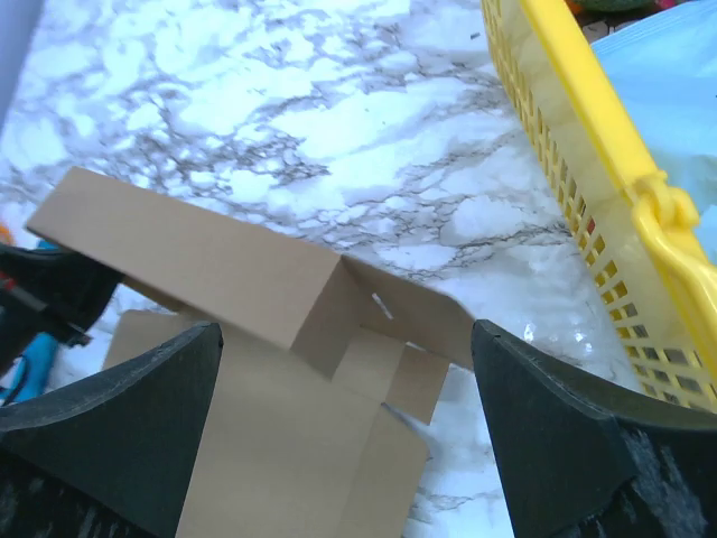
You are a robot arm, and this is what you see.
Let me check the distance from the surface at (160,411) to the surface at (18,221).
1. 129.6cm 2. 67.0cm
2.
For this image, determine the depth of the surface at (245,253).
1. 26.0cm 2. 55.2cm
1.
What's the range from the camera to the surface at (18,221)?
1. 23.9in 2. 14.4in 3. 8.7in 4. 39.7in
1.
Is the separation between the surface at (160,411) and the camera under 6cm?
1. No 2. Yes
1.
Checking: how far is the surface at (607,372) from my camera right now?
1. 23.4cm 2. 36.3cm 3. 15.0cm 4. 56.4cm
2.
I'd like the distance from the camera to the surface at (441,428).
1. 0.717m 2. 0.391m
2.
